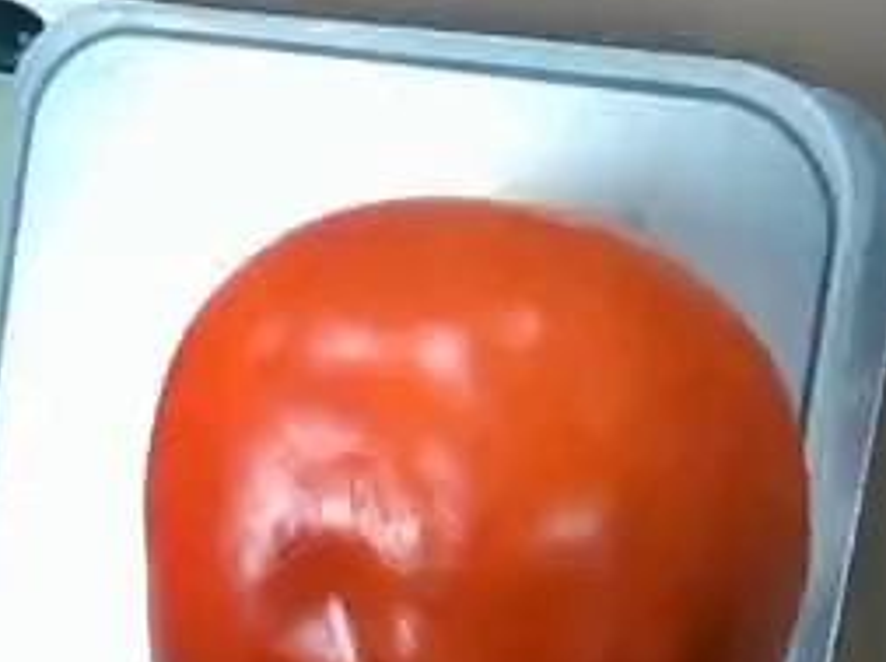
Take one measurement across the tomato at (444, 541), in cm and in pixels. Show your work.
Actual size: about 7.9 cm
Edges: (151, 468), (790, 628)
Size in the image = sqrt((790 - 151)^2 + (628 - 468)^2) = 659 px
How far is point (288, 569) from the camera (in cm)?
14.8
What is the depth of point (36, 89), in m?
0.237
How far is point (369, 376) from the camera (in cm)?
14.9
